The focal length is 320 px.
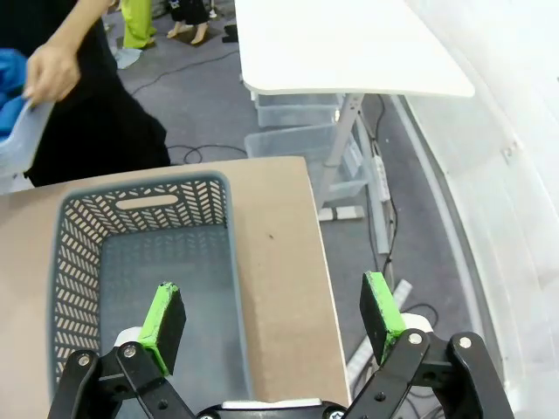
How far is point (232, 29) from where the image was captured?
6.964 ft

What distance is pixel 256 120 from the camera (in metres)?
1.740

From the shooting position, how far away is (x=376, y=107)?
1.850 meters

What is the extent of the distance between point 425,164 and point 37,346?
6.014 ft

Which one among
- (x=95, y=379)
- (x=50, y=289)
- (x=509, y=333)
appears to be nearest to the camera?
(x=95, y=379)

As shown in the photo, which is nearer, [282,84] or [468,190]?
[282,84]

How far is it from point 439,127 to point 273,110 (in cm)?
91.3

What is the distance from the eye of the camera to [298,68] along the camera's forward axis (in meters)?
0.638

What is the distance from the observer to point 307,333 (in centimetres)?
40.1

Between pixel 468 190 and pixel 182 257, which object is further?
pixel 468 190

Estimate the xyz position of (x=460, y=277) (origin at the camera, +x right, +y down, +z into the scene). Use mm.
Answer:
(898, 295, 1384)

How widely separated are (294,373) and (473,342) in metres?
0.337

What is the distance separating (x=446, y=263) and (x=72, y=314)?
1551 millimetres

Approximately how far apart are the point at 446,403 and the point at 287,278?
35.1 centimetres

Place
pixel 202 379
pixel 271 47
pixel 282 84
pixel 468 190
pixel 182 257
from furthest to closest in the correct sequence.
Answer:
pixel 468 190
pixel 271 47
pixel 282 84
pixel 182 257
pixel 202 379

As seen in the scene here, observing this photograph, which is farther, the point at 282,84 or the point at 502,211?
the point at 502,211

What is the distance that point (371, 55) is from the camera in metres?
0.688

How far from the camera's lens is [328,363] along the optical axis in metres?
0.384

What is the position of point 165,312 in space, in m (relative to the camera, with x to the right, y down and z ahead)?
(-0.044, 0.037, 0.115)

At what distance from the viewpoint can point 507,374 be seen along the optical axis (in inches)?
42.54

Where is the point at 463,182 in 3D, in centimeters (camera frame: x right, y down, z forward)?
(93.0, -18.0, 142.2)

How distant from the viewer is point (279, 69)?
632 millimetres

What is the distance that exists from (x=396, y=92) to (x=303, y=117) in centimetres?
107.3
